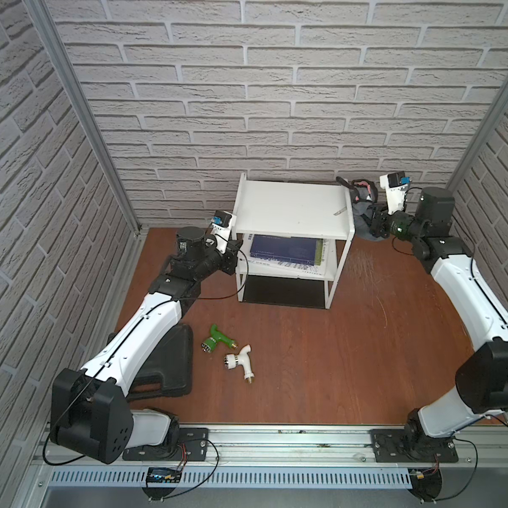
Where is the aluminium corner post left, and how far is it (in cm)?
(37, 9), 69.9 cm
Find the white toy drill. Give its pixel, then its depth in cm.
(231, 361), 85.9 cm
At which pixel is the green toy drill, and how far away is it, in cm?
(216, 336), 92.3 cm
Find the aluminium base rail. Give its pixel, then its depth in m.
(274, 448), 0.761 m
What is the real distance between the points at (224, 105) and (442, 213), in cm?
65.9
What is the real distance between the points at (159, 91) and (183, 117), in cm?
9.3
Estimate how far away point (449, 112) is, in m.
0.911
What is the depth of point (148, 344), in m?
0.493
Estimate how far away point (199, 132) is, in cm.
96.0
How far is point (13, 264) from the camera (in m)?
0.658
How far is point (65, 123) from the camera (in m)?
0.832
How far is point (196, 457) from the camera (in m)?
0.737
